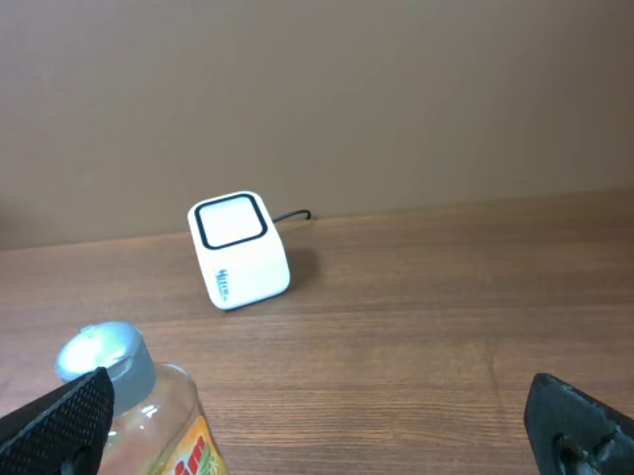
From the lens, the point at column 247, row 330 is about 424 mm away.
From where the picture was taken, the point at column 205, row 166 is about 620 mm away.
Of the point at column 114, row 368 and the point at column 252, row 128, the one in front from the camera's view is the point at column 114, row 368.
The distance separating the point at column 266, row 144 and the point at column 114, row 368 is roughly 472 mm.
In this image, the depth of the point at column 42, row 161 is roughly 646 mm.
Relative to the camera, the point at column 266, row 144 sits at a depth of 594 mm.
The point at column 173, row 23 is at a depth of 533 mm.
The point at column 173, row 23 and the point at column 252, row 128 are 160 mm apart.
